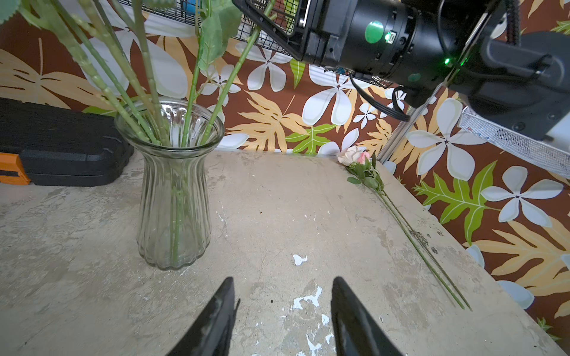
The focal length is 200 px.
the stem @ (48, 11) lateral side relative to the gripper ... Left.
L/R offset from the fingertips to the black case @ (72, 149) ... 33.6 centimetres left.
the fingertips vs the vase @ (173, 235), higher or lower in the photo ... Lower.
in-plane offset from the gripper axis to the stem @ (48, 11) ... 12.4 centimetres left, 11.3 centimetres up.
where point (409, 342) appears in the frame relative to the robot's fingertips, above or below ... Below.
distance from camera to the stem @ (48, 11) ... 10.5 centimetres.
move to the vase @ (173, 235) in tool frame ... 14.4 centimetres left, 9.4 centimetres down, 13.7 centimetres forward.
